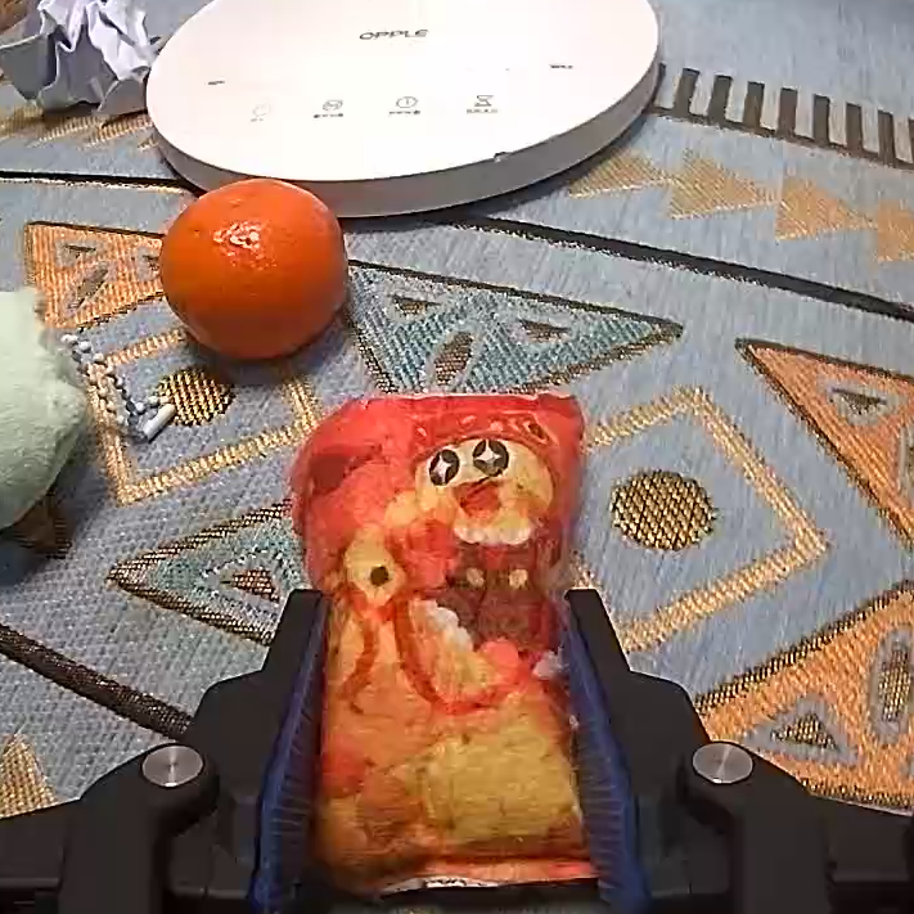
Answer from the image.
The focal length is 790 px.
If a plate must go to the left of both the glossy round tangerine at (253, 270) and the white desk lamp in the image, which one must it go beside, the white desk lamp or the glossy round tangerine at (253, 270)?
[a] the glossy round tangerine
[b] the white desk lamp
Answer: a
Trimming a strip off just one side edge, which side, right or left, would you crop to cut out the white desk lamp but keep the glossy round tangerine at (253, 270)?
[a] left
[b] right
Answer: b
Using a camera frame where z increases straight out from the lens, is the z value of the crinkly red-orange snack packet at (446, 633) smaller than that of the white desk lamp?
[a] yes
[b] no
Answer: a
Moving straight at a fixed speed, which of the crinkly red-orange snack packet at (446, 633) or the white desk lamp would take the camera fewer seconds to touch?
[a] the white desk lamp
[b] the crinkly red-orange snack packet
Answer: b
